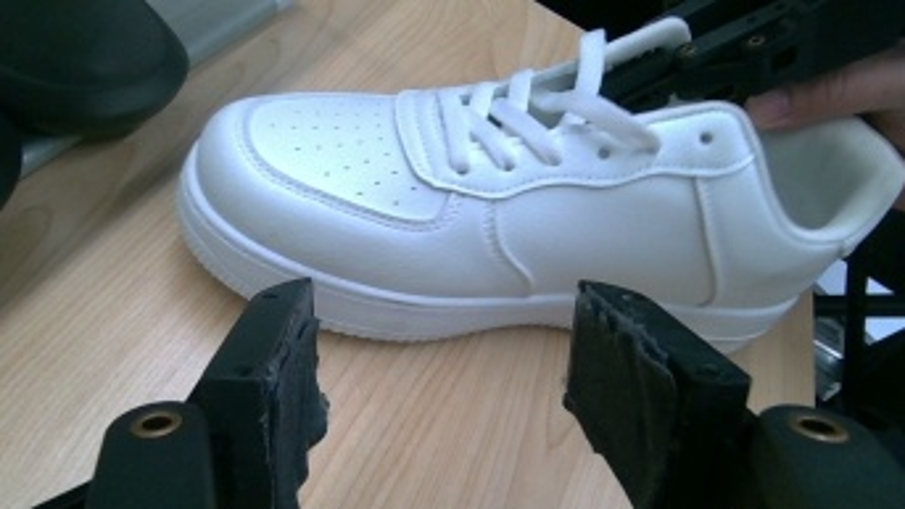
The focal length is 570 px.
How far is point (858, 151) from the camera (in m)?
0.21
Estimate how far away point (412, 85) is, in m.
0.34
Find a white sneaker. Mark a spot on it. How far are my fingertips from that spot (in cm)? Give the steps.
Where the fingertips would meet: at (439, 326), depth ≈ 11.2 cm
White sneaker: at (452, 199), depth ≈ 19.7 cm
Forward = object depth − fingertip depth = 19.7 − 11.2 = 8.5 cm
Right of the fingertips ≈ 1.2 cm
Down from the fingertips ≈ -4.2 cm
Straight-line distance = √(forward² + right² + down²) = √(8.5² + 1.2² + (-4.2)²) = 9.6 cm
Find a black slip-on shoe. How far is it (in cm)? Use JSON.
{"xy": [77, 64], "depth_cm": 21.9}
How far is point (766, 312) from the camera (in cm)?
22.1
